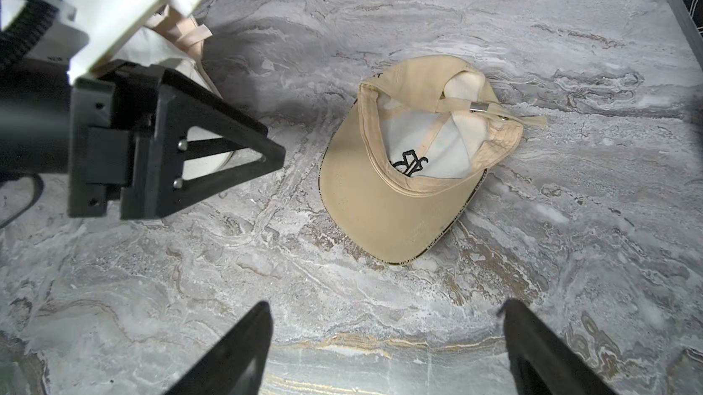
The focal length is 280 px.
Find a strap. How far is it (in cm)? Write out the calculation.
Pixel: (491, 110)
Endpoints: (437, 103), (546, 119)
Span in the image = √((546 - 437)² + (119 - 103)²) = 110 px
True span ≈ 13.5 cm
Depth = focal length × true span / span in the image = 280 × 13.5 / 110 = 34.4 cm
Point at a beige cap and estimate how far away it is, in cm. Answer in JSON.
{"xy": [426, 129], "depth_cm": 39.2}
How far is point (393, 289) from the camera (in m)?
0.313
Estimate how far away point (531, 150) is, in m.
0.357
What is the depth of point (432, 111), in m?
0.390
